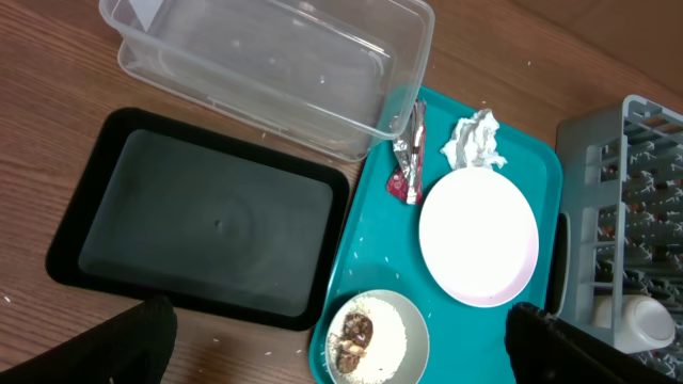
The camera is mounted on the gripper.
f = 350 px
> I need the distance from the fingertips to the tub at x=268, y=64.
419 mm
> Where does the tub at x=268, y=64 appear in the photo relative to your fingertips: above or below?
above
